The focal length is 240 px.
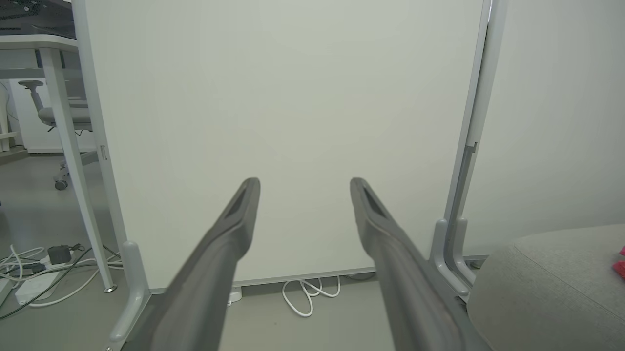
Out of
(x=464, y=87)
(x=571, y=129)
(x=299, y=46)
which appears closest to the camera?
(x=299, y=46)

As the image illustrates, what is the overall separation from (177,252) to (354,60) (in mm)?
719

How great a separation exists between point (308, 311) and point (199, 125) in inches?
24.52

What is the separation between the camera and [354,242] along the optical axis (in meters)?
0.762

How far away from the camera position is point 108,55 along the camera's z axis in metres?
0.513

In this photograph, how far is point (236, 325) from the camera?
672 mm

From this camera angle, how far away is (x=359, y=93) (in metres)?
0.630

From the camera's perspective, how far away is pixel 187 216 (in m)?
0.648

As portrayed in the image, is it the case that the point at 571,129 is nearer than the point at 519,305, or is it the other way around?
the point at 519,305

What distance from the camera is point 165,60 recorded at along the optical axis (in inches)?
21.09

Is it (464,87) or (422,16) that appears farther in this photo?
(464,87)

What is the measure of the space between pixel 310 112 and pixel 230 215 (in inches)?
22.22

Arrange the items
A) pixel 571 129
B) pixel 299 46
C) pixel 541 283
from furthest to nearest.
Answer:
pixel 571 129
pixel 299 46
pixel 541 283

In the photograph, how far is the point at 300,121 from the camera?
2.054ft

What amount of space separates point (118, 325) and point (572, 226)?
1.590 m

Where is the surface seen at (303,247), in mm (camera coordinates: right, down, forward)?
(-29, 245, 737)

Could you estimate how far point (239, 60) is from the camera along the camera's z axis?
22.10 inches

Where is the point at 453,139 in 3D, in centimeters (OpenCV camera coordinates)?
(42.7, -8.8, 71.9)

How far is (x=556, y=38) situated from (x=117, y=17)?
116.6cm

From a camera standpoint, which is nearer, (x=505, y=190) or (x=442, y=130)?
(x=442, y=130)

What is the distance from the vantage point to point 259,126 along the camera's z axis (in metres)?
0.614

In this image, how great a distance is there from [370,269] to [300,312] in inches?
10.67

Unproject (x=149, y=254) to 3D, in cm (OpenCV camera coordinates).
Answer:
(-46.5, 24.5, 66.2)
